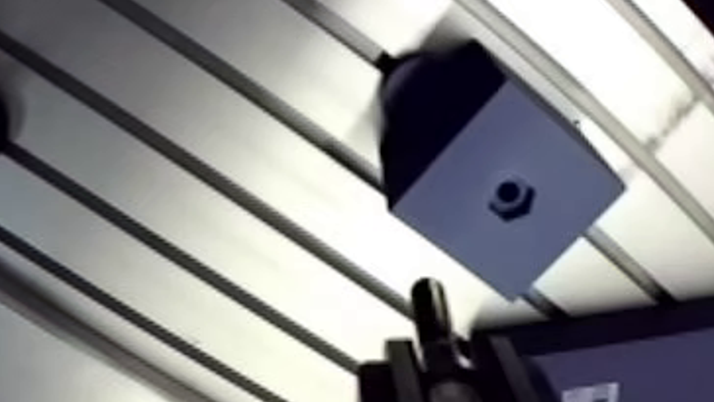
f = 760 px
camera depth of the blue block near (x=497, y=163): 0.297 m.
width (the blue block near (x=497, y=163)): 0.076 m.
